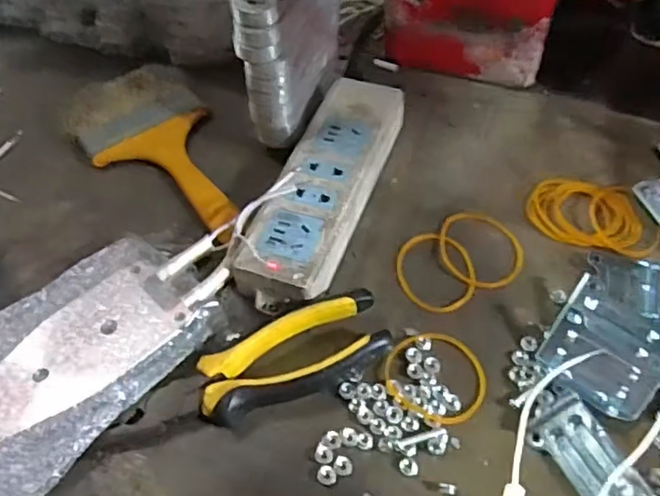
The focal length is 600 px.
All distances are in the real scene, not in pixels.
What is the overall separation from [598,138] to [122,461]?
0.385 metres

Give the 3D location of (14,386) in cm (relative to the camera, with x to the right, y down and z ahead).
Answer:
(-16.5, 7.2, 31.2)

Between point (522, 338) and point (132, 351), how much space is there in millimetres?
220

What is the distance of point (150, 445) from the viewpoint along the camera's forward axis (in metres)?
0.316

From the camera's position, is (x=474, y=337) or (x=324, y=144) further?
(x=324, y=144)

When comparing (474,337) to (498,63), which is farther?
(498,63)

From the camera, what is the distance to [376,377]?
337 millimetres

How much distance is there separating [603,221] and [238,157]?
259 millimetres

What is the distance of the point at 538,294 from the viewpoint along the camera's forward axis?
36.6 centimetres

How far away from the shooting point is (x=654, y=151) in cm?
42.7

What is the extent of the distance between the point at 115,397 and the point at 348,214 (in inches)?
6.67

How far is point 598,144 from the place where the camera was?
44.0 cm

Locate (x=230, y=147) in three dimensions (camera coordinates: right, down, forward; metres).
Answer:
(-0.075, -0.076, 0.452)

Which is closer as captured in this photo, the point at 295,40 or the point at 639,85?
the point at 295,40

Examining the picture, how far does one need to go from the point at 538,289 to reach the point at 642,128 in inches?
6.76

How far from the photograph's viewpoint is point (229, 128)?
46.3 cm

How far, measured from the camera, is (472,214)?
403 millimetres

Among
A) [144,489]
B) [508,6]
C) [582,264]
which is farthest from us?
[508,6]

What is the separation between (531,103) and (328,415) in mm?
291

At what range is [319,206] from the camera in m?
0.374

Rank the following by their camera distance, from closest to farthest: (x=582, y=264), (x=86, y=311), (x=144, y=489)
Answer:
(x=144, y=489) → (x=86, y=311) → (x=582, y=264)

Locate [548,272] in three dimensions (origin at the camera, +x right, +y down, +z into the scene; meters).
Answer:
(0.137, 0.015, 0.374)

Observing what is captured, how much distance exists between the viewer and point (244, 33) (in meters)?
0.364
